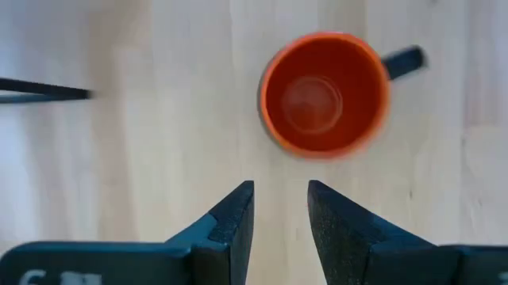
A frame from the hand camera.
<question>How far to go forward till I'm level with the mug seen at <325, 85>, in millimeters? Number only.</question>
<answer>179</answer>
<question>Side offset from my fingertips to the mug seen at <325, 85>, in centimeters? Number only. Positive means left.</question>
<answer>-6.3</answer>
